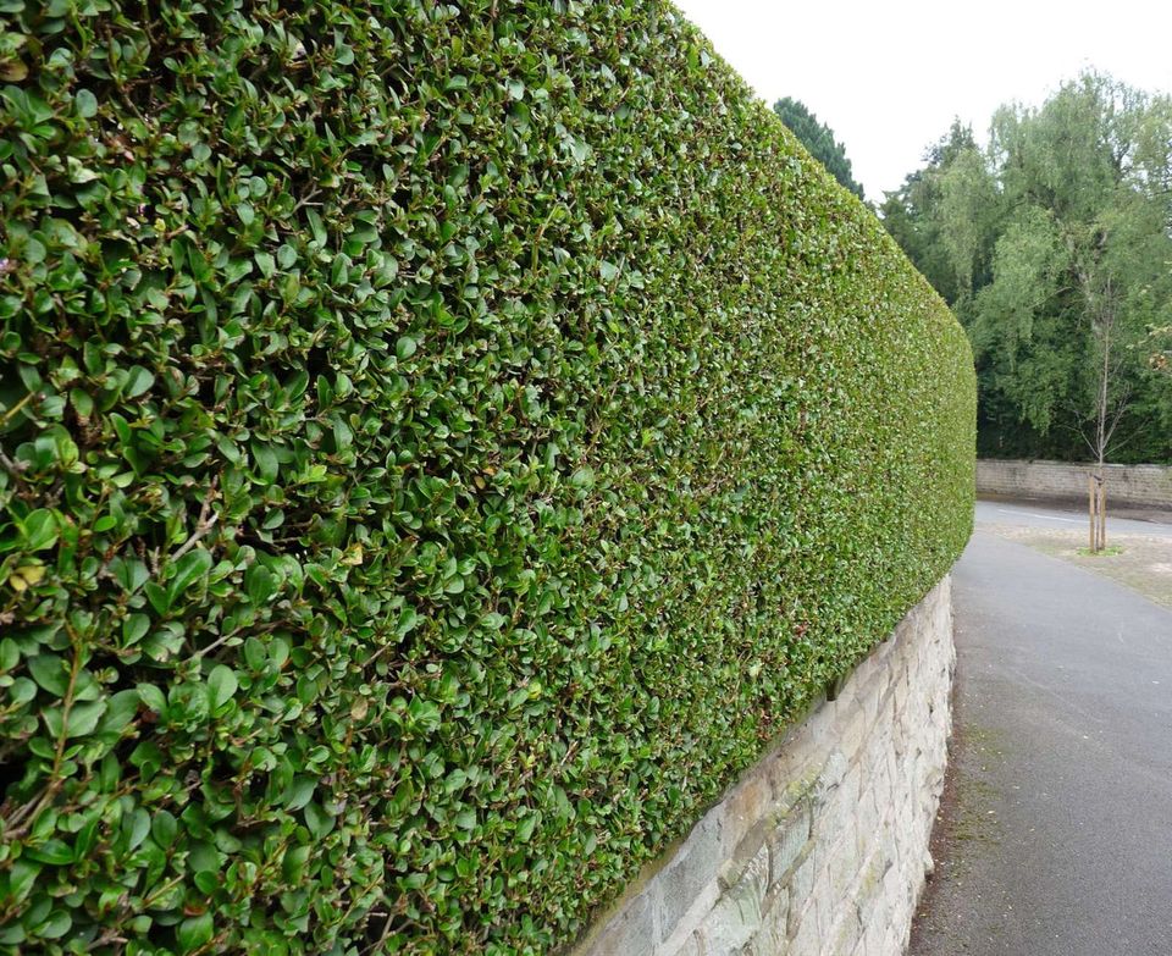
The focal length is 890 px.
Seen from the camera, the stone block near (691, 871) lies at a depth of 123.4cm.
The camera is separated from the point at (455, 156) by 83.7cm.
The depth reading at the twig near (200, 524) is 65.7cm.
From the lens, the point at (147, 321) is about 62.7cm away.
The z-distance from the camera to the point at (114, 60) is 61.8cm.
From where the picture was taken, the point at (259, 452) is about 68.9cm away.
